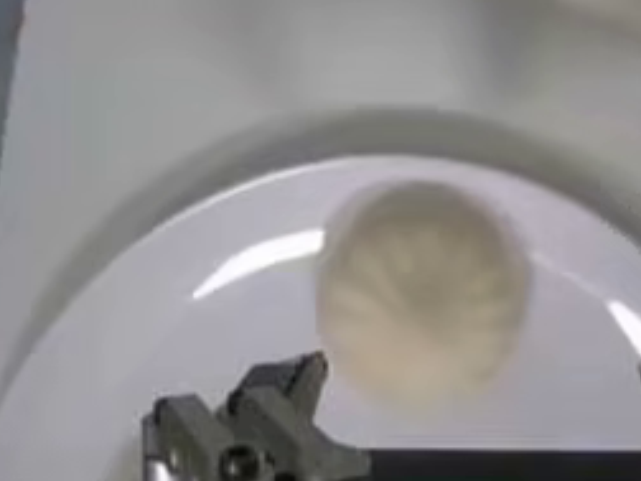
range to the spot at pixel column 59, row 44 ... 15 in
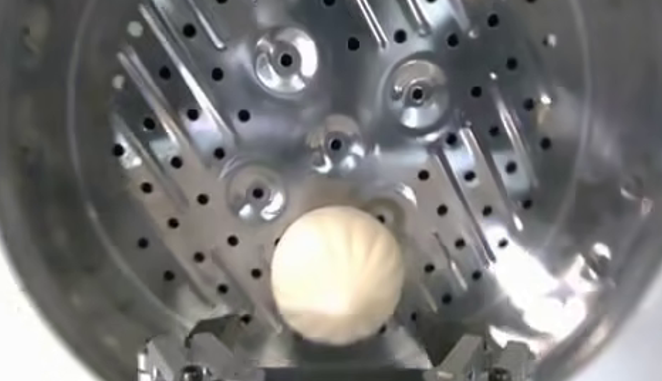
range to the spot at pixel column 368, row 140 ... 10 in
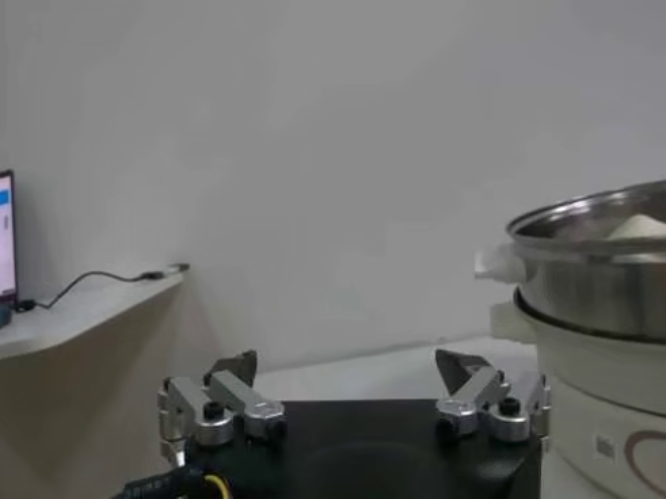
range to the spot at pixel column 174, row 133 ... 30 in
